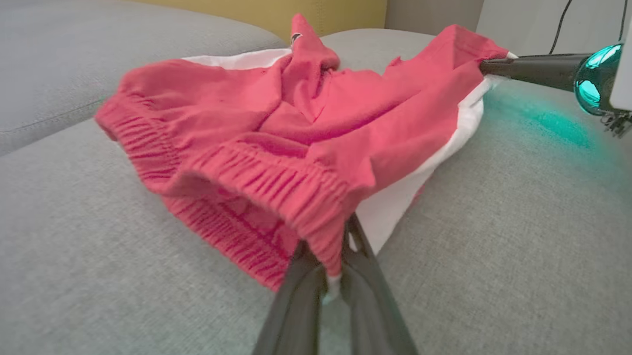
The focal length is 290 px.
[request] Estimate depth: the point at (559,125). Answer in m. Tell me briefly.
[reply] Seen from the camera, the point at (559,125) lies at a depth of 0.257 m.
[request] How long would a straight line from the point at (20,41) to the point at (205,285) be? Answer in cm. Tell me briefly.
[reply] Measured point to point, the point at (20,41) and the point at (205,285) are 78.1 cm apart.
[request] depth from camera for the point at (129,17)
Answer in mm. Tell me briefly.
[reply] The point at (129,17) lies at roughly 658 mm from the camera.
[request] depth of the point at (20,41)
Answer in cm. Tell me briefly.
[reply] From the viewpoint of this photo, the point at (20,41) is 58.3 cm away.
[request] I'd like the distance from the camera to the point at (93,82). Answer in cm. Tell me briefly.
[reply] Seen from the camera, the point at (93,82) lies at a depth of 43.1 cm.
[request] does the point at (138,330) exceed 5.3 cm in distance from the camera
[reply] Yes.
